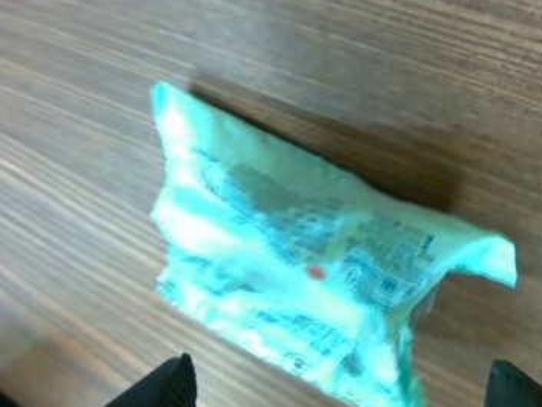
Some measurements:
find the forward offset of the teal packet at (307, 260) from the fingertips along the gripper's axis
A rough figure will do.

Roughly 43mm.

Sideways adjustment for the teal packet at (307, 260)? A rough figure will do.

9mm to the left.

